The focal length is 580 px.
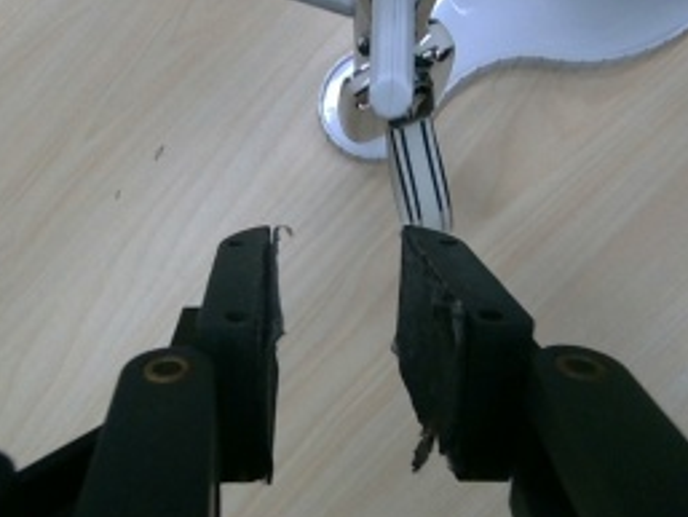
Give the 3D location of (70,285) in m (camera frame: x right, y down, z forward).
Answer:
(-0.154, 0.015, 0.315)

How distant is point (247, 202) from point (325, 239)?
0.047 metres

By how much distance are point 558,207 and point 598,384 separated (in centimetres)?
25.4

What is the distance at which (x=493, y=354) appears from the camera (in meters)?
0.077

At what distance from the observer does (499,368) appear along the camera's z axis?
0.078 meters

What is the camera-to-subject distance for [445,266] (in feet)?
0.302

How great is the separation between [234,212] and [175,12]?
0.117 m

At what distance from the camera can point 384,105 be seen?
0.308 feet

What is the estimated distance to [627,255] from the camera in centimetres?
30.8

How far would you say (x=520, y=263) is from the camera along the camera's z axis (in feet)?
1.015

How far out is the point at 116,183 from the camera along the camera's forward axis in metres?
0.313

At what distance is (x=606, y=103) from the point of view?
0.307 m

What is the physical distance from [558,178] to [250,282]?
257 millimetres

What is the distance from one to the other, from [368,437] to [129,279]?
0.508ft

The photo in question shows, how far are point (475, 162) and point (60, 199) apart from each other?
22.9 cm

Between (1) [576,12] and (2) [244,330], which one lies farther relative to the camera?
(1) [576,12]

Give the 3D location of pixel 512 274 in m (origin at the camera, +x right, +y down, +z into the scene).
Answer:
(0.086, 0.008, 0.310)

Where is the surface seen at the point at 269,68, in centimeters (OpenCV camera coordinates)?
(-4.1, -10.3, 31.0)

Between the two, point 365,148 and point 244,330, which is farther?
point 365,148

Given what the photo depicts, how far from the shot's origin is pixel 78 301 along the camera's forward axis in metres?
0.315

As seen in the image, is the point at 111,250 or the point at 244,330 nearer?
the point at 244,330
